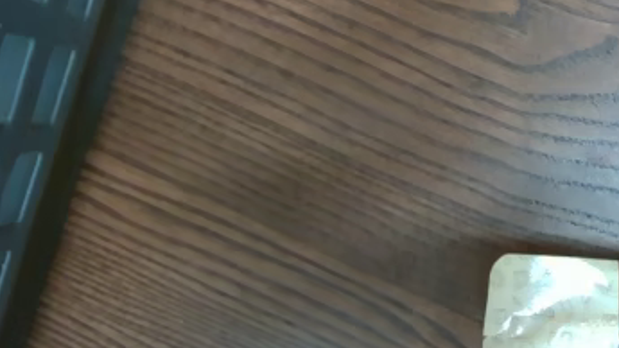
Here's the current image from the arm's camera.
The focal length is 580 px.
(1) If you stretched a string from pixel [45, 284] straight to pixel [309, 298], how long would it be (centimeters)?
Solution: Just about 11.6 centimeters.
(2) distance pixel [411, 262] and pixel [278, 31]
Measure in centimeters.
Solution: Straight line: 10.6 centimeters.
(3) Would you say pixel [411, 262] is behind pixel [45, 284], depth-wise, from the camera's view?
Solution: no
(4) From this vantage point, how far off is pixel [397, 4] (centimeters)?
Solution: Close to 23.0 centimeters.
